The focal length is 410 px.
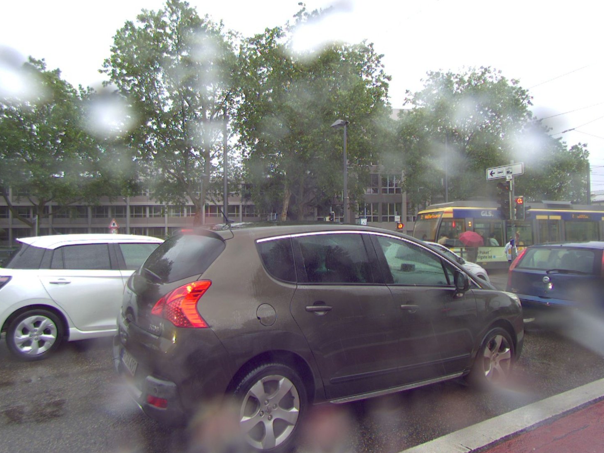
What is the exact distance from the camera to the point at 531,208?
2046 centimetres

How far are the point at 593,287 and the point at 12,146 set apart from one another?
4980 centimetres

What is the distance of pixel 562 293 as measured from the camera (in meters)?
6.30

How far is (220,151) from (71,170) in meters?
19.0

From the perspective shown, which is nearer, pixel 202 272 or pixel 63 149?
pixel 202 272

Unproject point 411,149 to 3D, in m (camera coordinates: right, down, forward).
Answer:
(11.90, -8.11, 45.57)

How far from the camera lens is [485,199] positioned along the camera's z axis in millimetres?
19804

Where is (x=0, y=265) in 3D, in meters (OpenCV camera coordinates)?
(-3.66, 0.46, 4.68)

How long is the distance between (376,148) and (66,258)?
42.7 metres

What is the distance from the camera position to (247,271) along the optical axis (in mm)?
2789

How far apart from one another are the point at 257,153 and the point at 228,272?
4486cm

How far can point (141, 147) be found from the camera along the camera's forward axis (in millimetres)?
33228

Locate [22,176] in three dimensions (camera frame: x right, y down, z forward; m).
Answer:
(-32.15, -5.49, 44.63)

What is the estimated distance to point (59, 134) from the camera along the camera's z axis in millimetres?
45343

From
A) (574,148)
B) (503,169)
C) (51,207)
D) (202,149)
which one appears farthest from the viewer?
(574,148)

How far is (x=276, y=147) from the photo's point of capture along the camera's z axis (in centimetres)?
3366

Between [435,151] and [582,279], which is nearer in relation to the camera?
[582,279]

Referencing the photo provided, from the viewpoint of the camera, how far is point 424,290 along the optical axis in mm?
3714

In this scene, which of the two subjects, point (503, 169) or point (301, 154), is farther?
point (301, 154)

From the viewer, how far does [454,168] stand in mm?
46705

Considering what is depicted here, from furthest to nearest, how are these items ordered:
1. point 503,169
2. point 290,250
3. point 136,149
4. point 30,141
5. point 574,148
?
point 574,148
point 30,141
point 136,149
point 503,169
point 290,250

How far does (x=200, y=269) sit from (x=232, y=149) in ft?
130

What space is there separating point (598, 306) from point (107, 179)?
2090 inches
